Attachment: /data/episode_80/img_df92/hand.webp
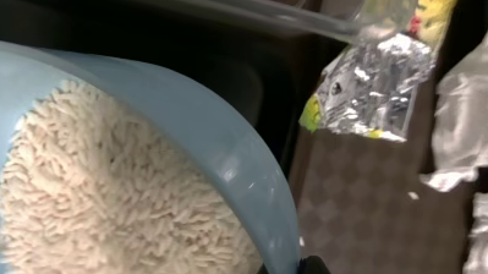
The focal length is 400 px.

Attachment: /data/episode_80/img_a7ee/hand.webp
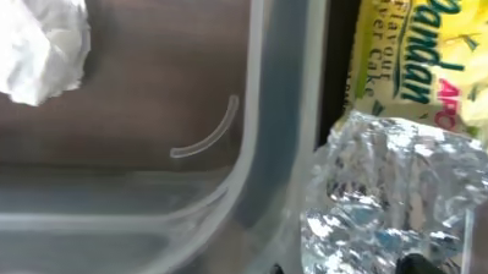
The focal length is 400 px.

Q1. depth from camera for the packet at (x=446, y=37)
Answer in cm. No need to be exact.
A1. about 12 cm

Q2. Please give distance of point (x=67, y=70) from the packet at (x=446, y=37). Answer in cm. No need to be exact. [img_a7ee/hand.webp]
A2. about 12 cm

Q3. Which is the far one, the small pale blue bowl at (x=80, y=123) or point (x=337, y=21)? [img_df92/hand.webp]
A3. point (x=337, y=21)

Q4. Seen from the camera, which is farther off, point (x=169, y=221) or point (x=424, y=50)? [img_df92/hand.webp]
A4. point (x=424, y=50)

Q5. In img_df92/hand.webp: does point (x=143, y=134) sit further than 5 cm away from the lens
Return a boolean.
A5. true

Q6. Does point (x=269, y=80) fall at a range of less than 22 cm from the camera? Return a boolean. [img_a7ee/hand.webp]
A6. true

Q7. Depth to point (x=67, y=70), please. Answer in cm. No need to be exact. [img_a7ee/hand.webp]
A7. about 14 cm

